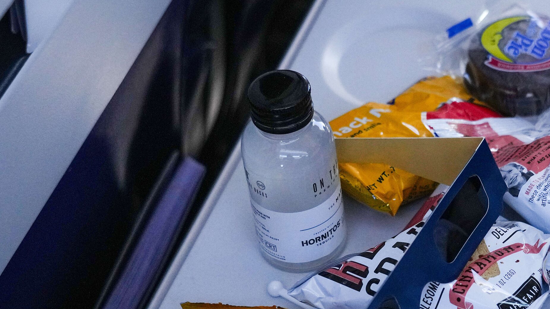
The vector from the blue cardboard eclipse glasses at (390, 298) to the small clear plastic bottle at (292, 175) has a length of 8.1 centimeters.
Seen from the camera, the small clear plastic bottle at (292, 175) lies at a depth of 49.1 centimeters.
When the spot at (379, 173) and the blue cardboard eclipse glasses at (390, 298) are compared by distance to the camera, the closer is the blue cardboard eclipse glasses at (390, 298).
The spot at (483, 196) lies at roughly 50.9 centimeters from the camera.
